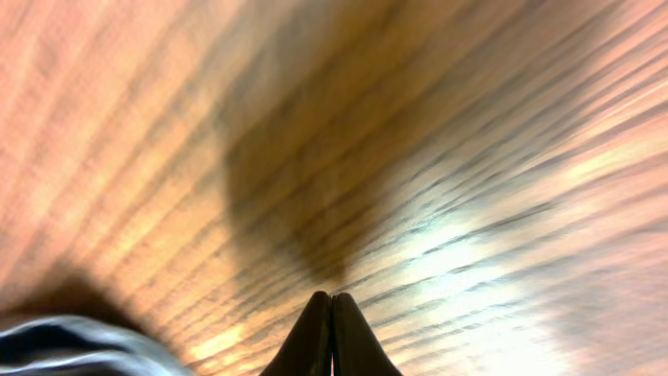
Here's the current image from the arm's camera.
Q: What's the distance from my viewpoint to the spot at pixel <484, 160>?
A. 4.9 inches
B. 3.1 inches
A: B
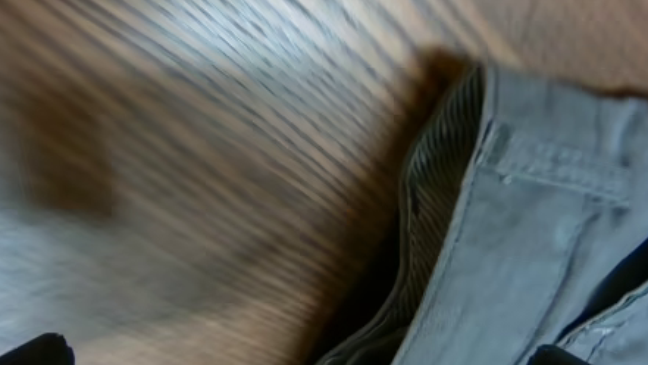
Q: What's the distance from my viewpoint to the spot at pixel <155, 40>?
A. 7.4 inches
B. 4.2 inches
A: B
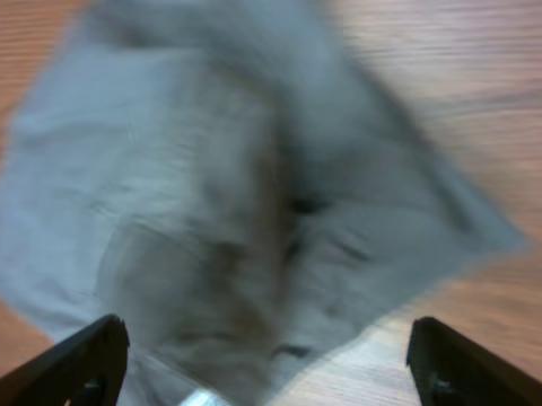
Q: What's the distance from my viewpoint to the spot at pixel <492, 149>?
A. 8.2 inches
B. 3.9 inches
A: A
